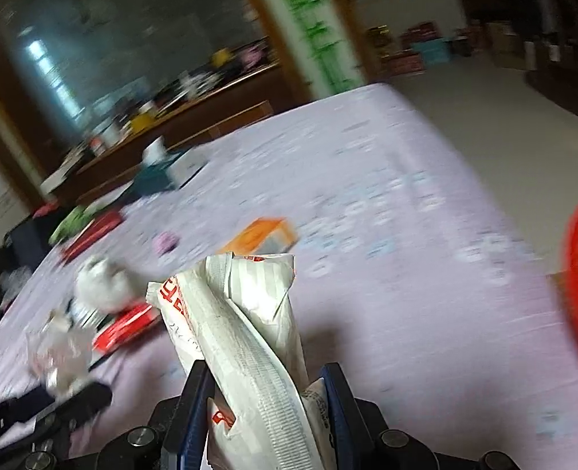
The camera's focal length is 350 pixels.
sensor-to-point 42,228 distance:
1297 mm
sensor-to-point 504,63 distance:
2769 mm
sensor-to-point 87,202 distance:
1409 mm
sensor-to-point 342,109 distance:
652 mm
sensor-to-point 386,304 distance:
232 mm
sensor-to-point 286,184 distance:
465 mm
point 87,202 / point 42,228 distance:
242 mm
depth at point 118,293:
279 mm
